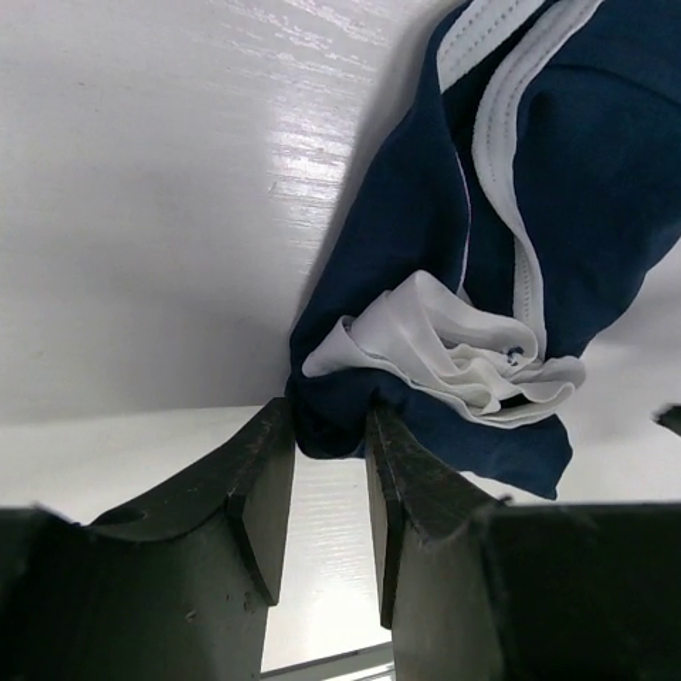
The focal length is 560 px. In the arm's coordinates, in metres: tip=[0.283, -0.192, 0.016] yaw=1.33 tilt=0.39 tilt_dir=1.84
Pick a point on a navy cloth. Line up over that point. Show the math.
Navy cloth: at (668, 98)
Spot straight below the gripper: (328, 408)
Offset right in the image ≈ 0.078 m
Offset up in the image ≈ 0.073 m
Image right, in the arm's axes = (cos(yaw), sin(yaw)) = (cos(1.33), sin(1.33)) = (0.238, 0.971)
Image up, in the arm's axes = (-sin(yaw), cos(yaw)) = (-0.971, 0.238)
Move = offset right × image right + offset up × image up = 0.078 × (0.238, 0.971) + 0.073 × (-0.971, 0.238) = (-0.052, 0.093) m
Goal = tip + move = (0.283, -0.192) + (-0.052, 0.093) = (0.231, -0.099) m
Length of the move = √((-0.052)² + 0.093²) = 0.107 m
Lined up already (within 0.02 m)? 0.107 ≥ 0.02, so no
